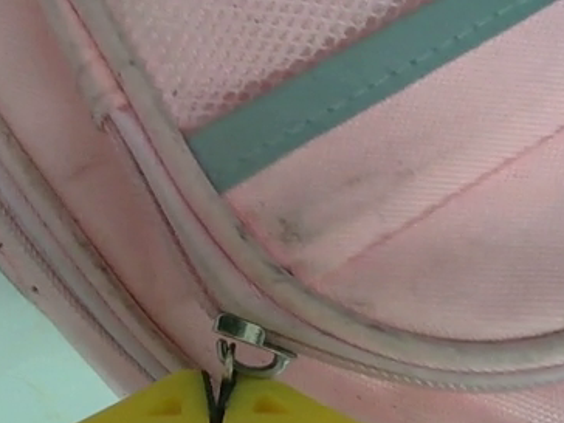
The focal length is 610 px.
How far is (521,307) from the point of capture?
3.84 inches

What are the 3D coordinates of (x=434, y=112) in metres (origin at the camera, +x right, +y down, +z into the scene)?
(0.022, -0.015, 0.093)

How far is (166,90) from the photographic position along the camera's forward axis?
0.082 metres

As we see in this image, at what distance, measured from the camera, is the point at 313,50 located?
0.087m

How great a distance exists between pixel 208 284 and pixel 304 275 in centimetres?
1.4

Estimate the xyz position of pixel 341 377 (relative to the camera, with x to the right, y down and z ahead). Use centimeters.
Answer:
(0.9, 2.5, 9.5)

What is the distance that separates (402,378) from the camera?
0.310 feet

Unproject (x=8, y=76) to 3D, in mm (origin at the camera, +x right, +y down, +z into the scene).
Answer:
(-39, -19, 83)

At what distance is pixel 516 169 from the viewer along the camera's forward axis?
10.0cm

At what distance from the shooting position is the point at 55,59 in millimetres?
84

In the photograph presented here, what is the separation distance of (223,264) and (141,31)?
0.112 feet

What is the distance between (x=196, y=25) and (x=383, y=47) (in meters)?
0.027

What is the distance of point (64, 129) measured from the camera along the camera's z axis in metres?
0.085

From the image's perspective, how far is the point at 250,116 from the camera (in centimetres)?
8.5

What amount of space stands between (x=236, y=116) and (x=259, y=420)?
0.131 feet

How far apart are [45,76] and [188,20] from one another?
0.073 ft

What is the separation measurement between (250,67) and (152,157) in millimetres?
19

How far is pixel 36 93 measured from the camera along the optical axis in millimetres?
84
